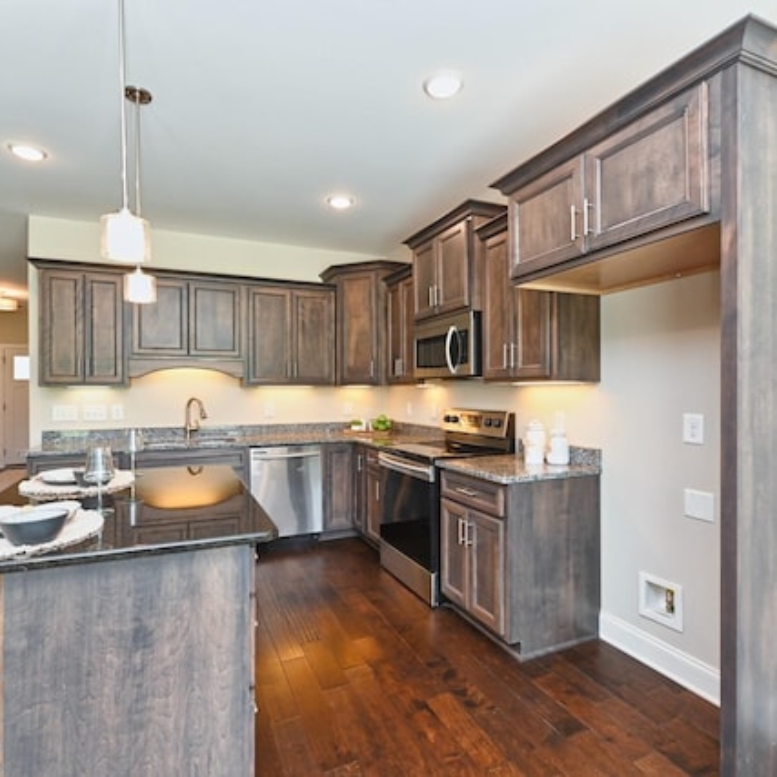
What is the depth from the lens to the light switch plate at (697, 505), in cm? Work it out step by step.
Edges: (699, 490), (699, 521)
Real span parallel to the image plane ~ 13.8 cm
Span in pixels = 521 - 490 = 31 px
Focal length ~ 480 px
Depth = focal length * real span / span in pixels = 480 * 13.8 / 31 = 213.7 cm
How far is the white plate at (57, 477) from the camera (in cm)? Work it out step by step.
Edges: (37, 478), (75, 476)
Real span parallel to the image plane ~ 16.2 cm
Span in pixels = sqrt((75 - 37)**2 + (478 - 476)**2) = 38 px
Depth = focal length * real span / span in pixels = 480 * 16.2 / 38 = 204.6 cm
